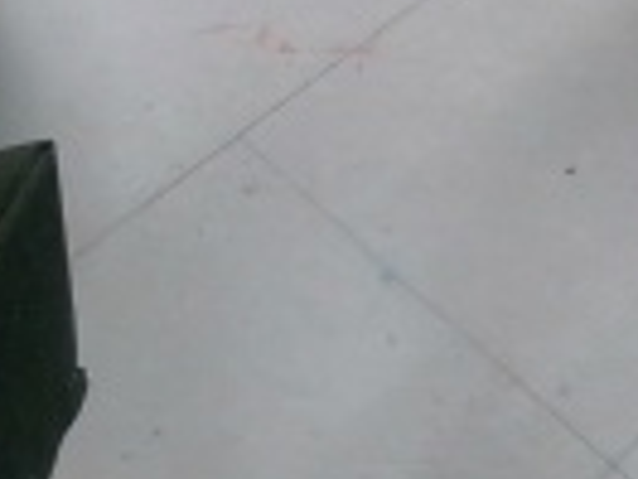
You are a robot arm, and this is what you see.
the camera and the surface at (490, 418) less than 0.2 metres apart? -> yep
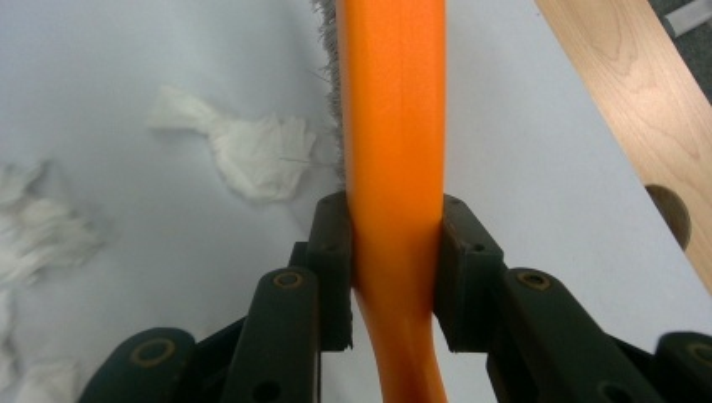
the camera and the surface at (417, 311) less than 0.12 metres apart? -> yep
